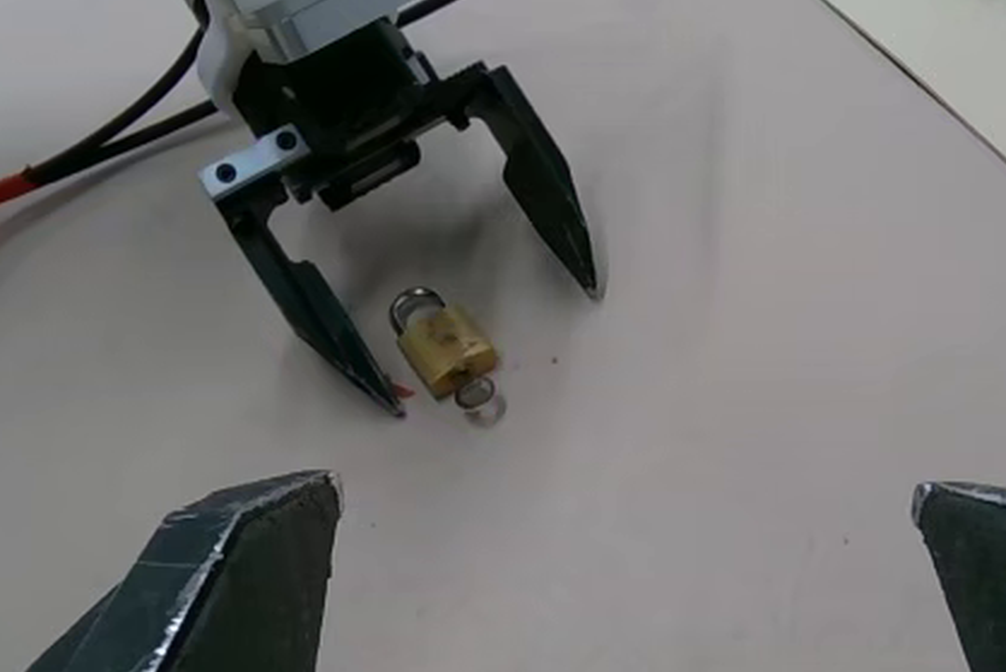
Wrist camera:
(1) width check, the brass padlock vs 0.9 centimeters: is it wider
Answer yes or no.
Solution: yes
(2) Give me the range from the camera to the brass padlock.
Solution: 27.3 centimeters
